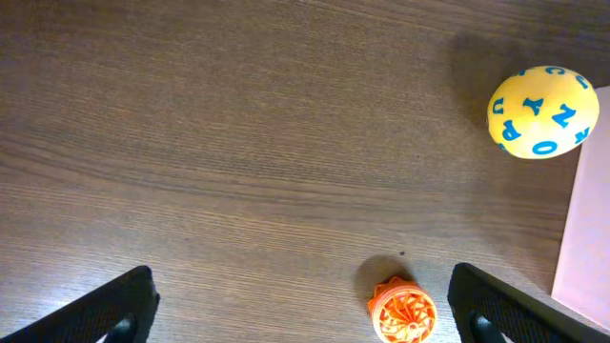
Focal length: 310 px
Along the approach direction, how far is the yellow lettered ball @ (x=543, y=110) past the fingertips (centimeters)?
Approximately 12.8 cm.
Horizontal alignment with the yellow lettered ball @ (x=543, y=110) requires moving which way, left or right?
Right!
